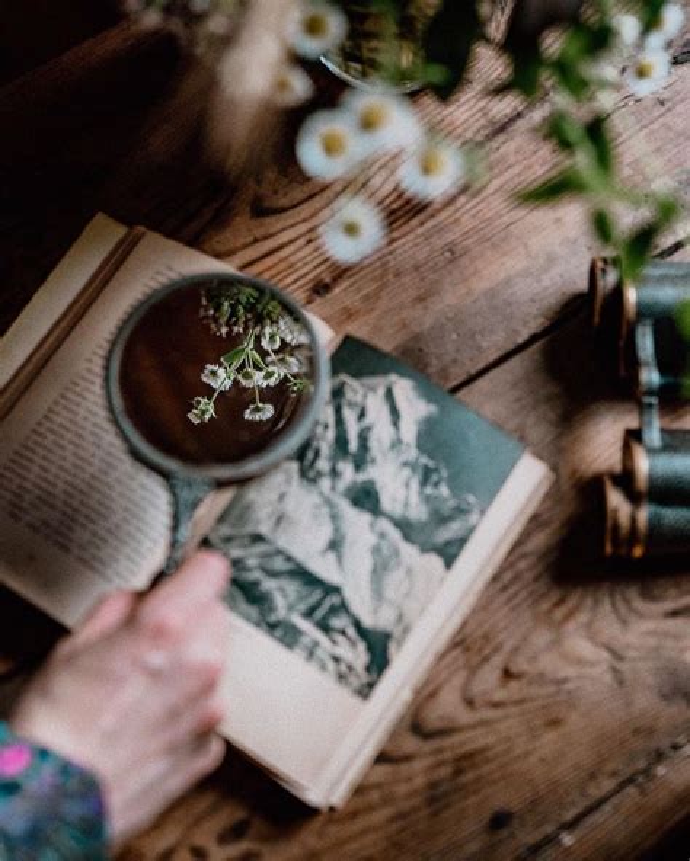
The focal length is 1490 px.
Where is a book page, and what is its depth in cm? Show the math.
Position in the image: (361, 566)
Endpoints: (274, 775), (435, 387)
Apparent size = sqrt((435 - 274)^2 + (775 - 387)^2) = 420 px
Real size: about 20.0 cm
Distance from the camera = focal length * real size / apparent size = 1490 * 20.0 / 420 = 71.0 cm
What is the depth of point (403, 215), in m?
0.763
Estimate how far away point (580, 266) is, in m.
0.754
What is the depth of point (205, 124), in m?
0.769
